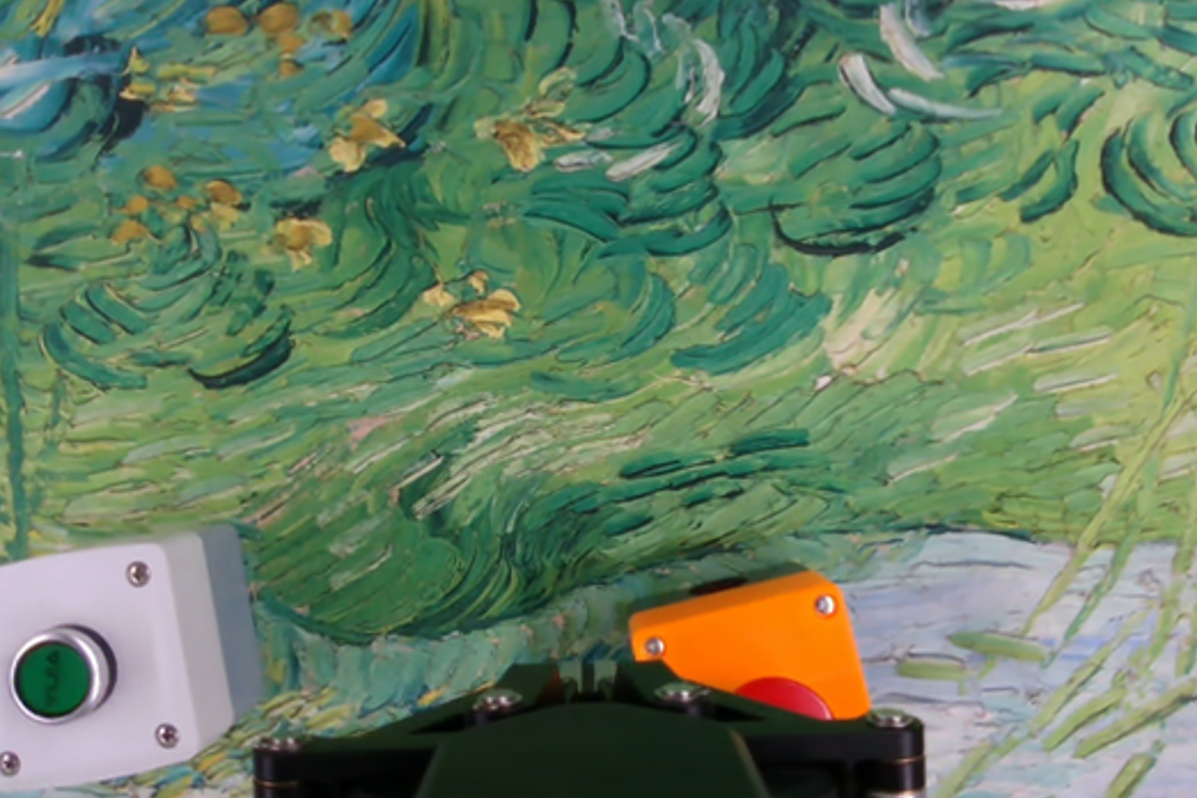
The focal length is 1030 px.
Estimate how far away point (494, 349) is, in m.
0.410
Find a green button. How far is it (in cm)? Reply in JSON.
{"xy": [53, 673], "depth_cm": 32.3}
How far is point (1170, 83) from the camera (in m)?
0.412
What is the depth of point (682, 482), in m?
0.410
